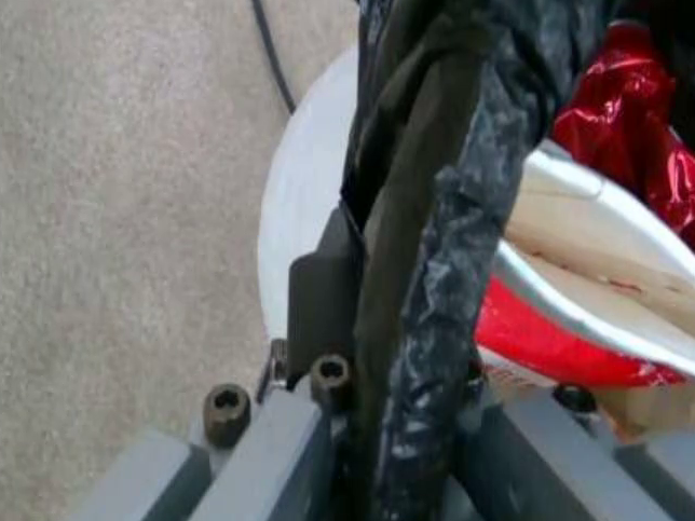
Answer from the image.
Estimate the camera's range to the surface at (95, 416). Roughly is fine.
Approx. 362 mm.
In terms of depth, which comes first from the camera: the surface at (133, 242) or the black bag @ (443, 182)?
The black bag @ (443, 182).
For this image, determine the depth of the surface at (40, 424). Roughly is fine.
Approx. 340 mm.
How far away does the surface at (528, 433) sit from the point where this was shot? Roughly is fine.
Approx. 84 mm.
Tell me: the surface at (328, 425) or the surface at (40, 165), which is nearer the camera?
The surface at (328, 425).
Let me know the depth of the surface at (205, 139). Roughly is fine.
Approx. 411 mm.
